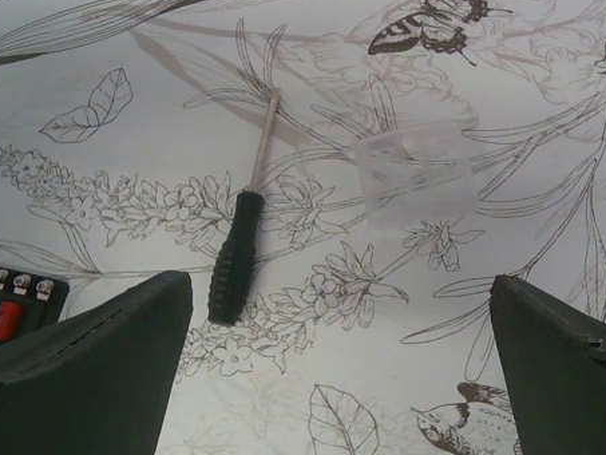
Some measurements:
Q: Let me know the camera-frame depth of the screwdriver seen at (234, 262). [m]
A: 0.277 m
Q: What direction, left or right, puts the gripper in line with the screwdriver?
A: Left
